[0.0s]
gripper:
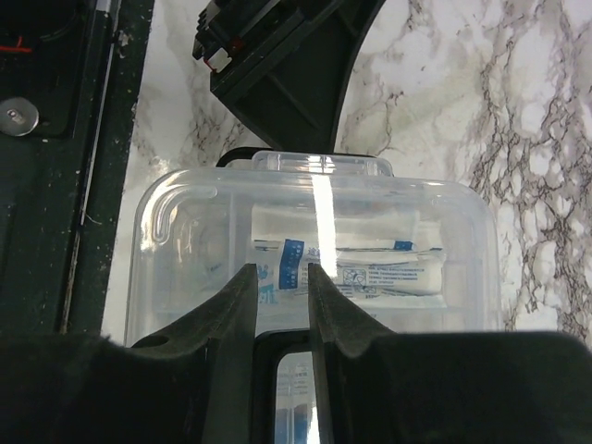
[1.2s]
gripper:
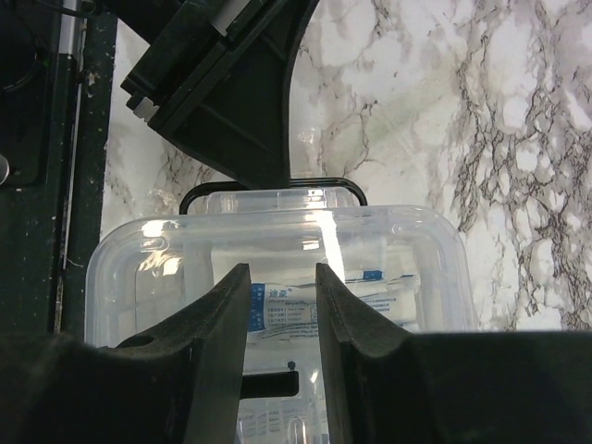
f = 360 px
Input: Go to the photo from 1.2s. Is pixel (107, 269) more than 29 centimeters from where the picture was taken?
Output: No
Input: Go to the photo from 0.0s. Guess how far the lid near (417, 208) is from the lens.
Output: 17.8 centimeters
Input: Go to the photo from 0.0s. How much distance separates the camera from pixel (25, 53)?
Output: 27.6 centimeters
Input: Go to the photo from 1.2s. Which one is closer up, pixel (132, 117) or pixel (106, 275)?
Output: Pixel (106, 275)
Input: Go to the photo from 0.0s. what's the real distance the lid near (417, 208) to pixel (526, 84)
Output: 26.2 centimeters
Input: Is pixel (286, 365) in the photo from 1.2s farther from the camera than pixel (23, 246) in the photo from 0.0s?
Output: No
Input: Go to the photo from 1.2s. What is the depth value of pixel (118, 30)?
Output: 30.2 centimeters
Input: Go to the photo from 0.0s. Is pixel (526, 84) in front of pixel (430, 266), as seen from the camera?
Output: No
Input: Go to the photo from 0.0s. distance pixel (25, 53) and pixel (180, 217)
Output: 23.8 centimeters
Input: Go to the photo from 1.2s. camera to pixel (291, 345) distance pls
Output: 15.5 centimeters
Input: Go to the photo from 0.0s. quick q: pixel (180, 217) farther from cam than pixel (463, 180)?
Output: No
